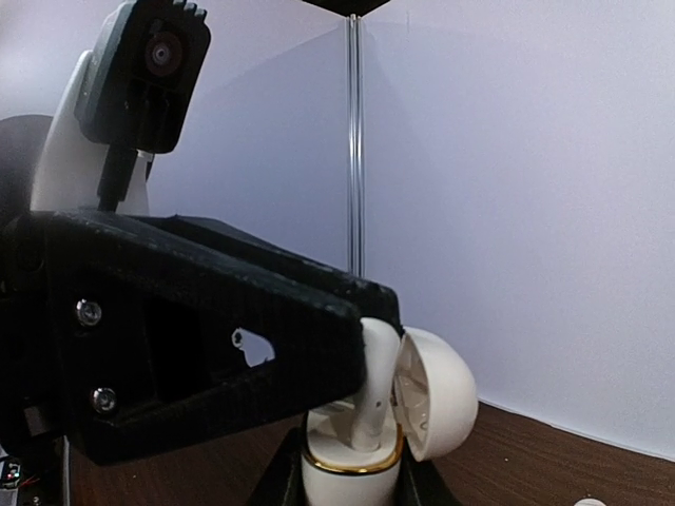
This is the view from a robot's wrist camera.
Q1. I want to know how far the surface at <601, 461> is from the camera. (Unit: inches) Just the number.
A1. 15.0

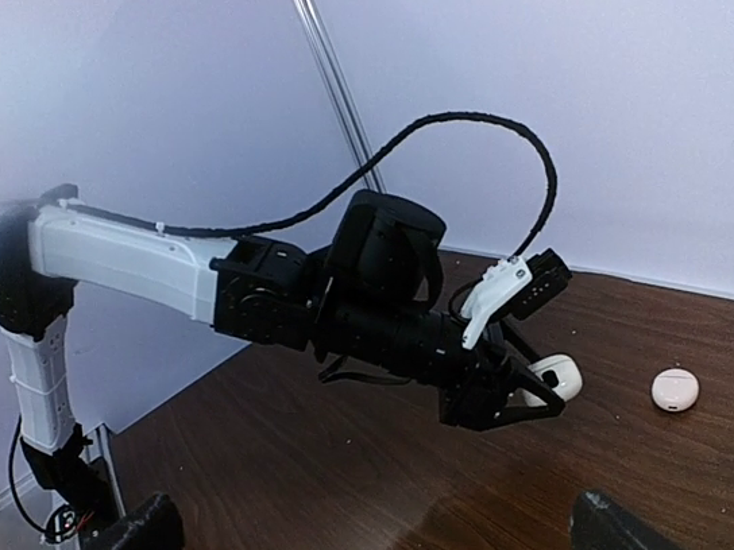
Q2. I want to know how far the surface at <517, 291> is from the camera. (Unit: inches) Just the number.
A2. 12.5

